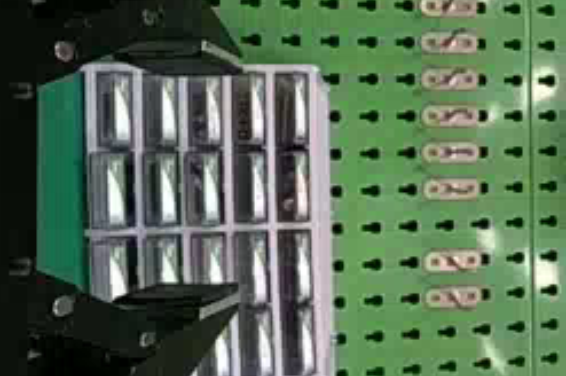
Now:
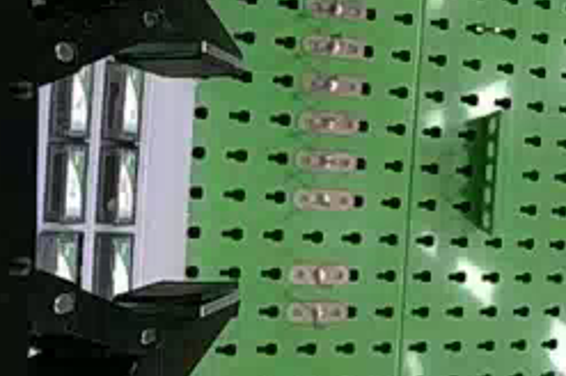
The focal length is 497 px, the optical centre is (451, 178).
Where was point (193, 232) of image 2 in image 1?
[337, 228]
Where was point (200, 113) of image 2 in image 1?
[334, 117]
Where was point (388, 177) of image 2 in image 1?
[509, 163]
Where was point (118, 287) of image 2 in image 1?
[302, 280]
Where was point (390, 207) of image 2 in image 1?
[514, 191]
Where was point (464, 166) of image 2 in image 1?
out of view
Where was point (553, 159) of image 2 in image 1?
out of view
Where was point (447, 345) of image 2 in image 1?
out of view
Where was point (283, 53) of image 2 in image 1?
[402, 53]
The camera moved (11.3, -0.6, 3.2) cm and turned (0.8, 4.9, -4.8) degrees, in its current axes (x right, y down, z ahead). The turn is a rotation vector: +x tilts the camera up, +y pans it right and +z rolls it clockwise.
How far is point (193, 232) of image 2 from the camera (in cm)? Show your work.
Same point in image 1: (337, 228)
Lens distortion: small
Corrected for the turn = (337, 228) rotated by (-0.8, -4.9, 4.8) degrees = (287, 225)
Parallax in x = 287 - 193 = 94 px
Pixels from centre = 287 - 451 = -164 px
Depth = (focal length · move right - pixels from centre · move ahead) / parallax = (497 · 11.3 - (-164) · 3.2) / 94 = (5616.1 - (-524.8)) / 94 = 6140.9 / 94 = 65.3 cm
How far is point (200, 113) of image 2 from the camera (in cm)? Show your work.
Same point in image 1: (334, 117)
Lens distortion: small
Corrected for the turn = (334, 117) rotated by (-0.8, -4.9, 4.8) degrees = (294, 111)
Parallax in x = 294 - 200 = 94 px
Pixels from centre = 294 - 451 = -157 px
Depth = (focal length · move right - pixels from centre · move ahead) / parallax = (497 · 11.3 - (-157) · 3.2) / 94 = (5616.1 - (-502.4)) / 94 = 6118.5 / 94 = 65.1 cm
